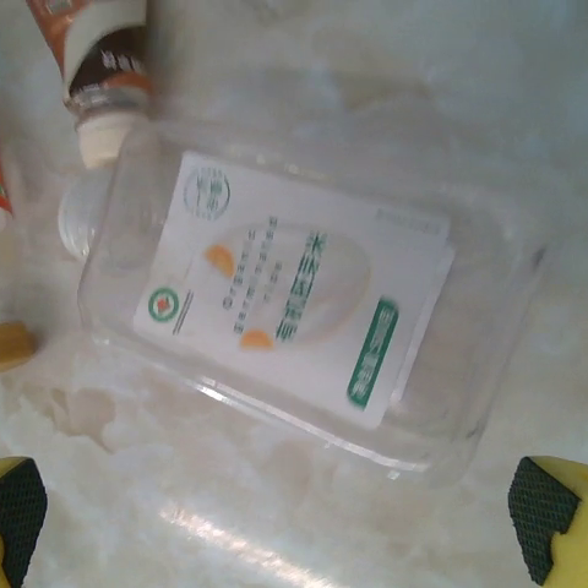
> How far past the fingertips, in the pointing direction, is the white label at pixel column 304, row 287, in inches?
2
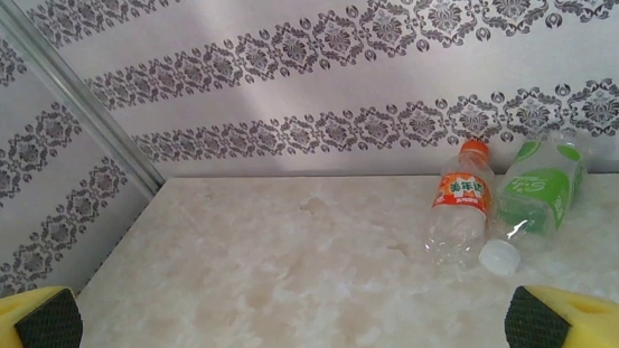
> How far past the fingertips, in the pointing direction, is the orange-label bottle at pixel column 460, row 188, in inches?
12
